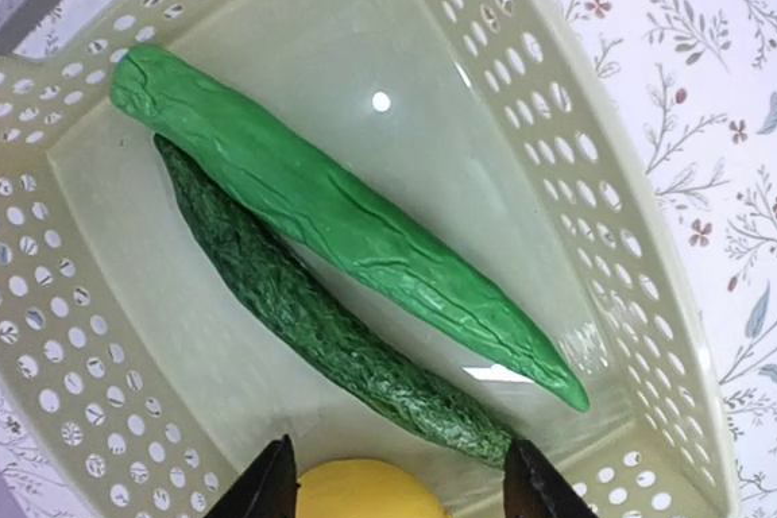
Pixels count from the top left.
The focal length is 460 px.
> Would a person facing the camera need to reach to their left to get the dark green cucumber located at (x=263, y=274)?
no
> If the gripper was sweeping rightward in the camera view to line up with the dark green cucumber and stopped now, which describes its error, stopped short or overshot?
overshot
